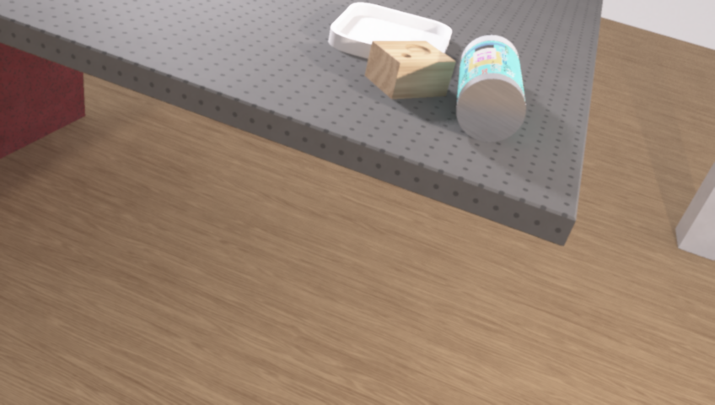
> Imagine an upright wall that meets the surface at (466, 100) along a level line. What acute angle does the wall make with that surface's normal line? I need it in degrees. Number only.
90
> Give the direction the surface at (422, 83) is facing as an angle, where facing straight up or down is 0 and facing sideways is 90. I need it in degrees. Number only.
90
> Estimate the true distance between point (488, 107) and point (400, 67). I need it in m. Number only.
0.099
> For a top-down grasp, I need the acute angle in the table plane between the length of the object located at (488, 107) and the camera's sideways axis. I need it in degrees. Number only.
80
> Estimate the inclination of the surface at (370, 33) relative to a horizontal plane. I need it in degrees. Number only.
0
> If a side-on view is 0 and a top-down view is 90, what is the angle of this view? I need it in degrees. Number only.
33
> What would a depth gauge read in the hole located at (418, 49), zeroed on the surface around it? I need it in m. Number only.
0.003
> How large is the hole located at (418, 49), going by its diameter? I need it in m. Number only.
0.028
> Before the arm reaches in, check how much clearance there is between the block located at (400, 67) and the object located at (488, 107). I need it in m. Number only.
0.007
